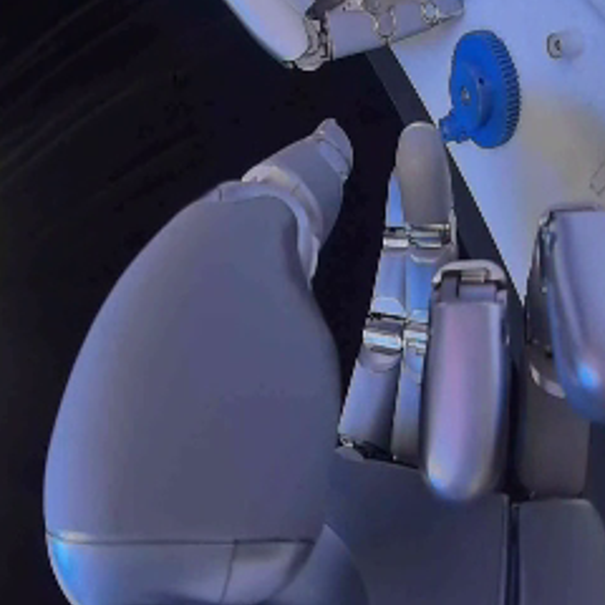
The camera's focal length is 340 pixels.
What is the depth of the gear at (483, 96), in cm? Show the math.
Actual span ≈ 5.8 cm
Edge pixels: (474, 143), (496, 37)
Span in the image = √((496 − 474)² + (143 − 37)²) = 108 px
Depth = focal length × actual span ÷ span in the image = 340 × 5.8 ÷ 108 = 18.3 cm
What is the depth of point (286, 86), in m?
0.812
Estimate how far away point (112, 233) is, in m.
0.732
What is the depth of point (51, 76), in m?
0.972
